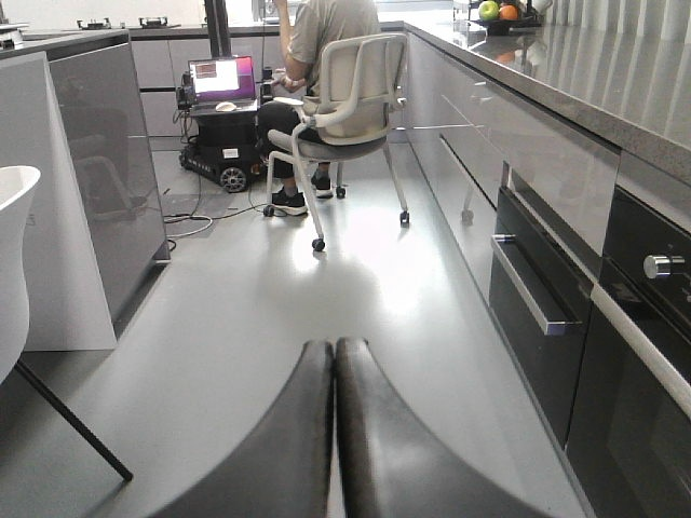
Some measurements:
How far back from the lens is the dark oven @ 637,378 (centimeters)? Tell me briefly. The estimated depth of the dark oven @ 637,378 from the camera is 82.5 cm.
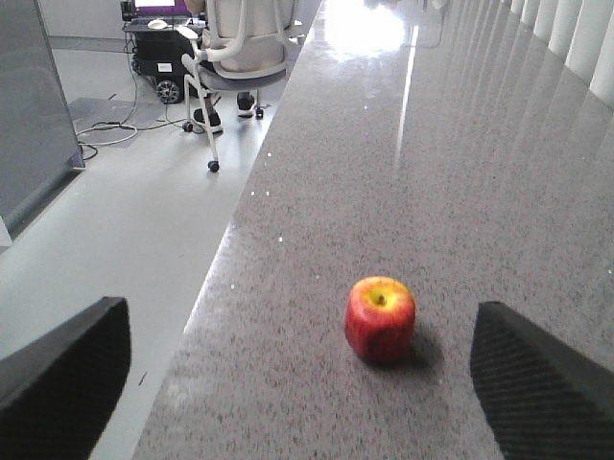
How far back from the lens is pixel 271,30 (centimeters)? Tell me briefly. The estimated depth of pixel 271,30 from the camera is 219.6 cm.
